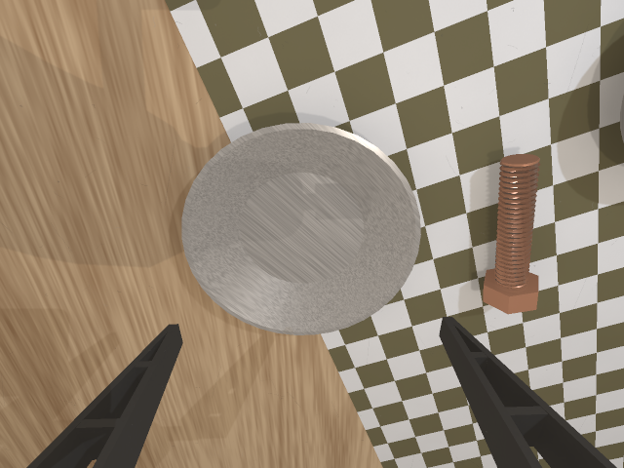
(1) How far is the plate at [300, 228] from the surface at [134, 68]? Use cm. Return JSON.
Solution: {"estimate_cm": 12.9}
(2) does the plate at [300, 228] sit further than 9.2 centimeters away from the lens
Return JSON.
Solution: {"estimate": true}
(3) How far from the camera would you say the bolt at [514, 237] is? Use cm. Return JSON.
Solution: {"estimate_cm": 20.8}
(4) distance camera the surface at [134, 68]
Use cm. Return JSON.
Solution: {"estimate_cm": 18.7}
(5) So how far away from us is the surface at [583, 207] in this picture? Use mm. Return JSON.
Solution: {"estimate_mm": 226}
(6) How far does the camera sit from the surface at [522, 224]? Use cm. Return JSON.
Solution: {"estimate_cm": 20.6}
